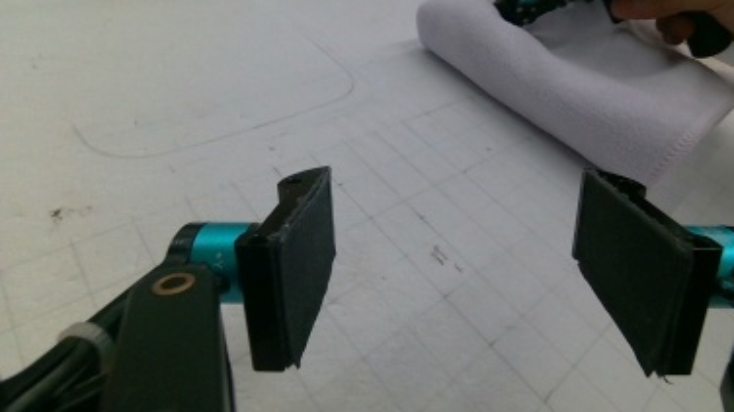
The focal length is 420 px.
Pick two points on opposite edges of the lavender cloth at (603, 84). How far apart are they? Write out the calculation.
Real size ~ 17.8 cm
Edges: (434, 0), (703, 134)
Apparent size = sqrt((703 - 434)**2 + (134 - 0)**2) = 301 px
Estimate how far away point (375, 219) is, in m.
0.182
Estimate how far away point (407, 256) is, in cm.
17.0
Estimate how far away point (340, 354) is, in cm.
13.6
